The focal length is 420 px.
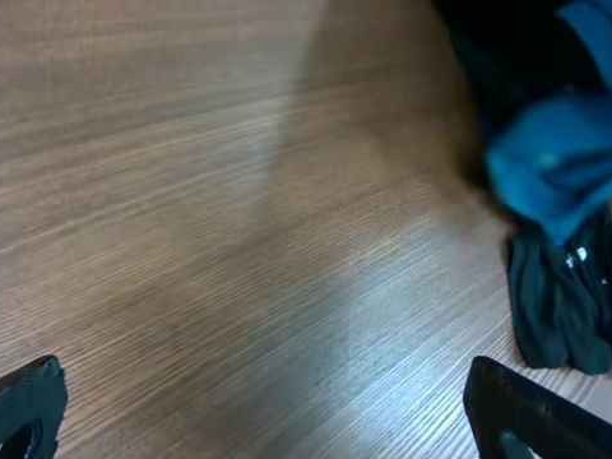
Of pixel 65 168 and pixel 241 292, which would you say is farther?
pixel 241 292

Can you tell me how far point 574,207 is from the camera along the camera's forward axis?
44.0 centimetres

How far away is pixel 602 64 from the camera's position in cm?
38.0

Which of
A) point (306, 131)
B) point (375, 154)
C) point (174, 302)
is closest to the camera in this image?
point (174, 302)

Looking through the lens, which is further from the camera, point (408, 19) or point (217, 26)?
point (408, 19)

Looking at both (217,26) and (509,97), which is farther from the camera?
(509,97)

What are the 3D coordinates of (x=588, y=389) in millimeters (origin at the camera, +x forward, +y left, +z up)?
(498, -320, -183)

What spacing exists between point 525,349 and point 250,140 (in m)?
0.350

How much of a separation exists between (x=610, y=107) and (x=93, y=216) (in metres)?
0.432

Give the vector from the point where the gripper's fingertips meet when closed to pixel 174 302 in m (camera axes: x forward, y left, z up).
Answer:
(0.152, 0.071, -0.011)

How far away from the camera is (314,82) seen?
13.98 inches

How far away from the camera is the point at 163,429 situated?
228 millimetres

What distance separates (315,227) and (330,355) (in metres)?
0.096

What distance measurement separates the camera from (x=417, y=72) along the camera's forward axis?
444 mm

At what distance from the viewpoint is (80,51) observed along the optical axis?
24.5 cm

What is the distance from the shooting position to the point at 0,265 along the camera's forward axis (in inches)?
7.81

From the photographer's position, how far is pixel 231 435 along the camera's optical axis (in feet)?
0.821

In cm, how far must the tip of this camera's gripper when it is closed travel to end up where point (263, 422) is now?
19.3

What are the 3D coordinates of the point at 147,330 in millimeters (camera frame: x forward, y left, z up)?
(234, 93, -59)

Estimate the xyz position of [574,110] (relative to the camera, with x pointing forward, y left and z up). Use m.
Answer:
(0.399, -0.244, 0.109)

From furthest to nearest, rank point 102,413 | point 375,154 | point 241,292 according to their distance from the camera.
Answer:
point 375,154 > point 241,292 > point 102,413

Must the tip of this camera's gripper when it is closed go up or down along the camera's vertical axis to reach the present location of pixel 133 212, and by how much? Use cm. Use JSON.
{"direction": "up", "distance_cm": 4.4}

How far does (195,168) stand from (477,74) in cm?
37.4

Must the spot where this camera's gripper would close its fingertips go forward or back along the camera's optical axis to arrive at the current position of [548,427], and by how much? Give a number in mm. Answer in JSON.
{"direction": "back", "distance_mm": 23}

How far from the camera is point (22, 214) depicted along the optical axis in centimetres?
20.9

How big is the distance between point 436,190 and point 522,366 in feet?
0.657

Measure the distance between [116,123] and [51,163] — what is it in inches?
1.86
